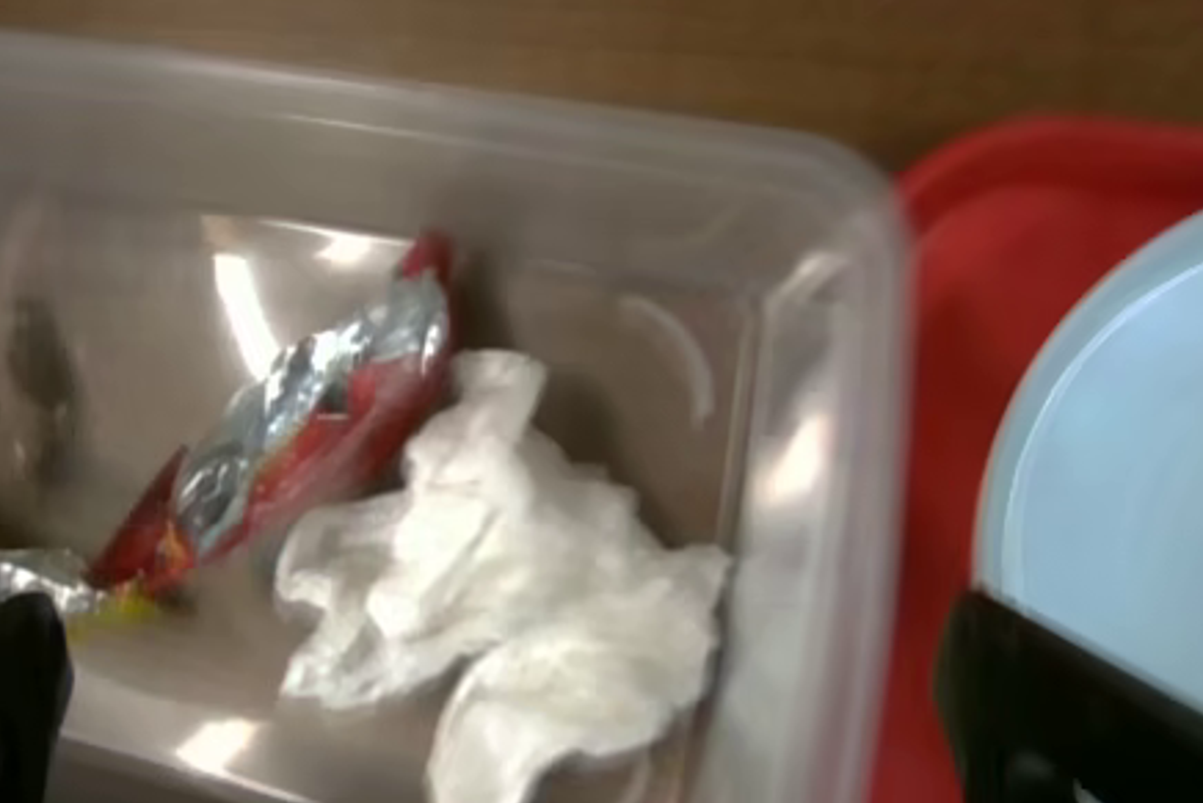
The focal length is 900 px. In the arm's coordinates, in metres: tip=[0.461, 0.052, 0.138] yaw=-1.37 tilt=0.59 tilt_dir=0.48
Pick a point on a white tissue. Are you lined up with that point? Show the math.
White tissue: pixel (498, 567)
Where the gripper would land: (593, 516)
Gap right in the image ≈ -0.022 m
Gap up in the image ≈ -0.011 m
Image right, in the arm's axes = (cos(yaw), sin(yaw)) = (cos(-1.37), sin(-1.37)) = (0.199, -0.980)
Image up, in the arm's axes = (-sin(yaw), cos(yaw)) = (0.980, 0.199)
Move = gap right × image right + gap up × image up = -0.022 × (0.199, -0.980) + (-0.011) × (0.980, 0.199) = (-0.015, 0.019) m
New position = tip + move = (0.461, 0.052) + (-0.015, 0.019) = (0.446, 0.071) m
Length of the move = √((-0.015)² + 0.019²) = 0.024 m
Lined up (within 0.02 m)? 0.024 ≥ 0.02, so no
